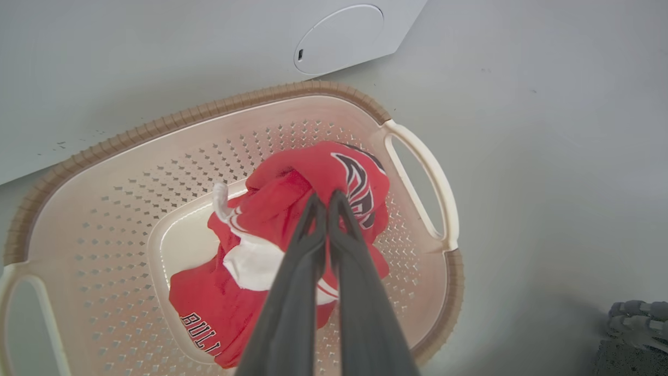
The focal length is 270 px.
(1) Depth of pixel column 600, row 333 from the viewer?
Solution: around 39.7 cm
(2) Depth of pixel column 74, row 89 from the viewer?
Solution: around 21.9 cm
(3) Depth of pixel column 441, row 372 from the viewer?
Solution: around 35.7 cm
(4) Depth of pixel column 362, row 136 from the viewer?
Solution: around 28.4 cm
